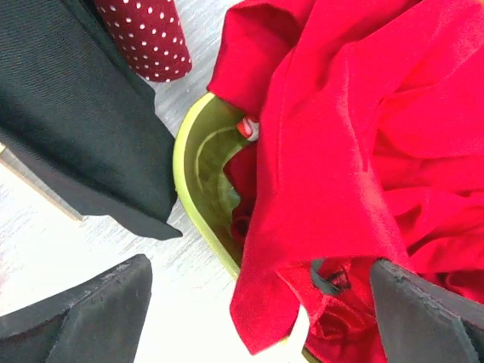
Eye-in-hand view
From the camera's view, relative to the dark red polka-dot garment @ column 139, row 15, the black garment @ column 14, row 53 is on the left.
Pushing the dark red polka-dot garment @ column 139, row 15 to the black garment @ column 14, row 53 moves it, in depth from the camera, closer
